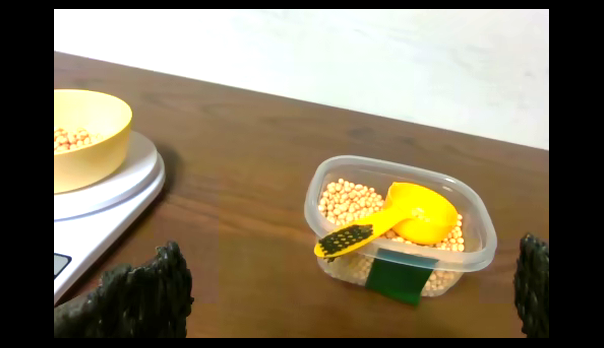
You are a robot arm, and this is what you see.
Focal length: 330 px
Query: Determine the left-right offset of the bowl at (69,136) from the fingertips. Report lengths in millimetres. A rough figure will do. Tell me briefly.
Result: It comes to 264 mm left.
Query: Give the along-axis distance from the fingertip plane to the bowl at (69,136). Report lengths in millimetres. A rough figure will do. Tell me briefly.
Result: 218 mm more.
